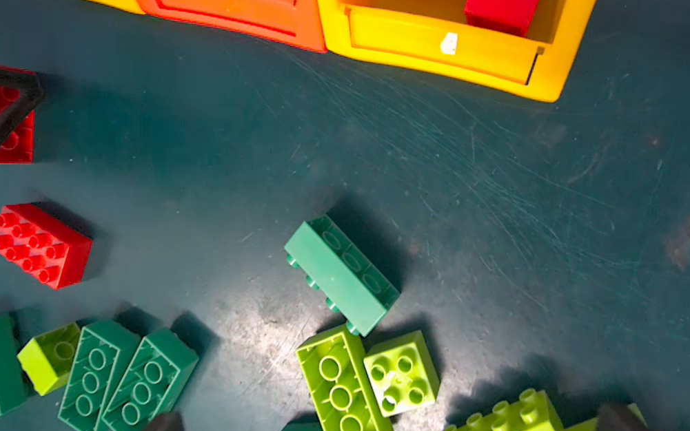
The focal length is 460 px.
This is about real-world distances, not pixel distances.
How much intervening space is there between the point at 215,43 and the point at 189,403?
0.224 m

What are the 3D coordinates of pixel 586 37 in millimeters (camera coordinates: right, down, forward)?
(126, -87, 230)

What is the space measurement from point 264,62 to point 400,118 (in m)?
0.094

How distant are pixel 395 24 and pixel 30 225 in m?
0.280

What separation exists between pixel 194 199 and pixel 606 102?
0.826 feet

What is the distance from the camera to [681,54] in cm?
21.8

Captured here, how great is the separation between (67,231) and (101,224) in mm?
25

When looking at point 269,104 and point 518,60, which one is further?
point 269,104

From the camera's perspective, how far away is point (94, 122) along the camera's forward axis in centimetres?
33.3

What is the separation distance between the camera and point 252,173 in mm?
297

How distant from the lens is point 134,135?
0.323 m

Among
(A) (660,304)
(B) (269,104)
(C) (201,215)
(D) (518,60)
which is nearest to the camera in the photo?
(D) (518,60)

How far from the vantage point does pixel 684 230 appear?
0.734 feet

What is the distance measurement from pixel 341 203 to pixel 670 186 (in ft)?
0.572

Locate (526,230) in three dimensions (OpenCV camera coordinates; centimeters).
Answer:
(9.9, 0.7, 24.7)

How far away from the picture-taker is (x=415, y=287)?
27.0cm

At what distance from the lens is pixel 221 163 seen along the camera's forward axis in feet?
0.996

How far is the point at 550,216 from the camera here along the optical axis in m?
0.243

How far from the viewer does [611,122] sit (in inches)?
9.06

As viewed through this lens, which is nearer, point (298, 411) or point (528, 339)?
point (528, 339)

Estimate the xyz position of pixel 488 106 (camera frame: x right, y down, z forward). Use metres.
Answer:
(0.079, -0.057, 0.248)

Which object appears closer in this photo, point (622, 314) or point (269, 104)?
point (622, 314)

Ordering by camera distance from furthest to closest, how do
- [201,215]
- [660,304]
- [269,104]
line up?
[201,215] → [269,104] → [660,304]
